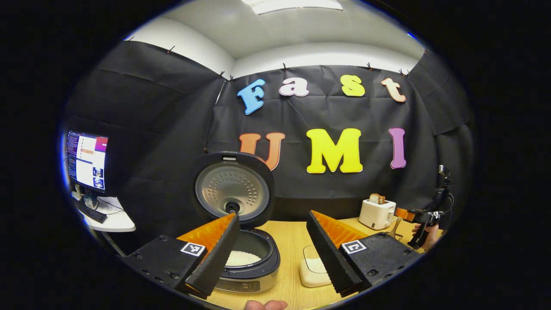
Is point (251, 79) nearer the camera than point (326, 100), or is it the reverse?
A) point (251, 79) B) point (326, 100)
B)
At what distance from the camera does point (232, 172) appear?
A) 0.527 metres B) 1.556 metres C) 0.905 metres D) 0.306 metres
D)
What distance separates point (289, 259) from the camera?
A) 2.190 metres B) 0.339 metres C) 1.175 metres D) 0.631 metres
B)
Of the two, point (281, 110) and point (286, 188), which is closest to the camera?
A) point (281, 110) B) point (286, 188)
B)
What's the z-distance of point (333, 81) from the camera?
A) 0.783 metres B) 1.697 metres
A)
How far apart are point (232, 172) and point (333, 81) in real space, point to point?
A) 2.027 metres B) 8.916 metres C) 0.966 metres D) 4.251 metres
C)
